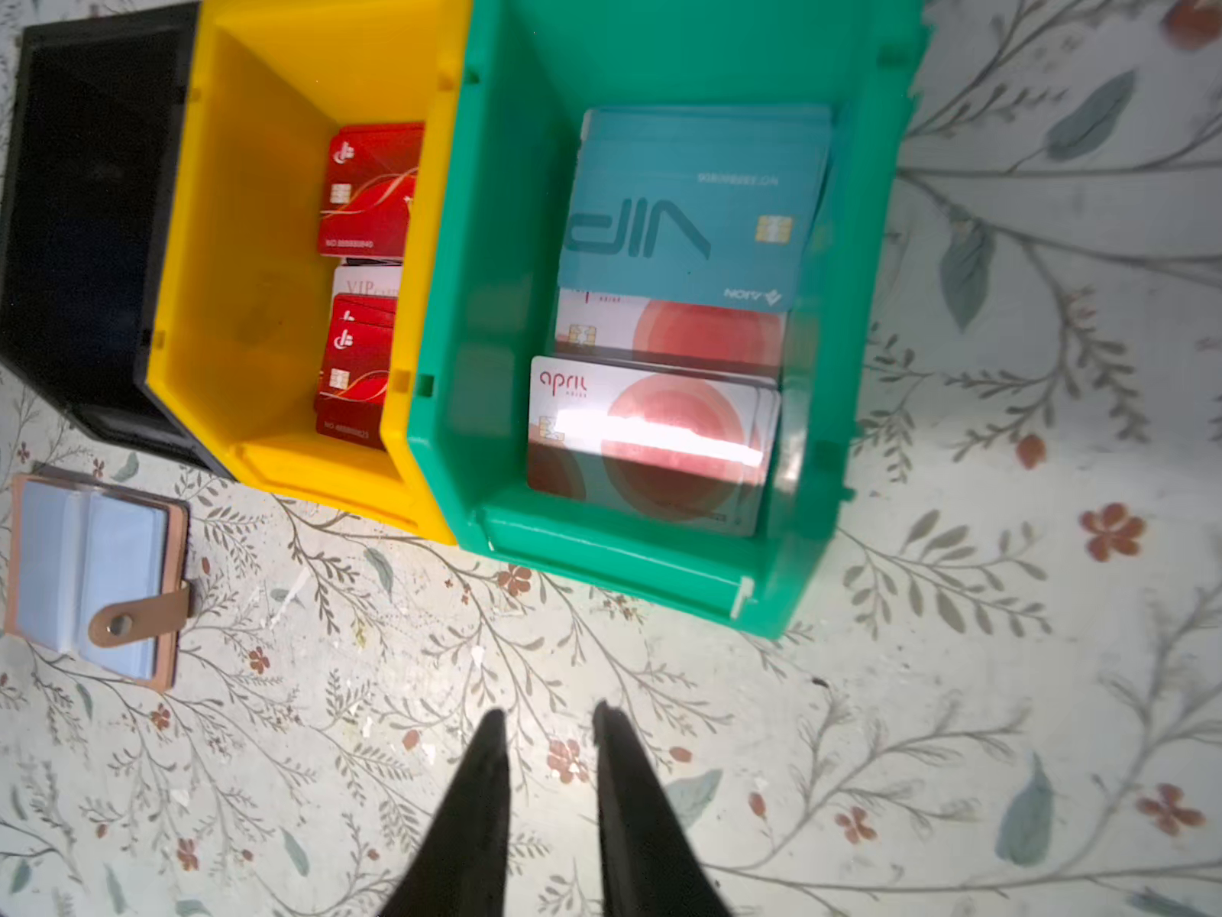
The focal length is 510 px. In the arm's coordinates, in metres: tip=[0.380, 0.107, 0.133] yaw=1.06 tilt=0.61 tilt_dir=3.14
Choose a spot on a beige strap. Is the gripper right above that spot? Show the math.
Beige strap: at (127, 622)
Going straight down, the gripper lands at: (659, 602)
Error right in the image: about -0.271 m
Error up in the image: about -0.024 m
Image right, in the arm's axes = (cos(yaw), sin(yaw)) = (cos(1.06), sin(1.06)) = (0.489, 0.872)
Image up, in the arm's axes = (-sin(yaw), cos(yaw)) = (-0.872, 0.489)
Move = error right * image right + error up * image up = -0.271 * (0.489, 0.872) + (-0.024) * (-0.872, 0.489) = (-0.112, -0.248) m
Target = tip + move = (0.380, 0.107) + (-0.112, -0.248) = (0.268, -0.141) m
Length of the move = sqrt((-0.112)^2 + (-0.248)^2) = 0.272 m
Lined up (within 0.02 m)? 0.272 >= 0.02, so no
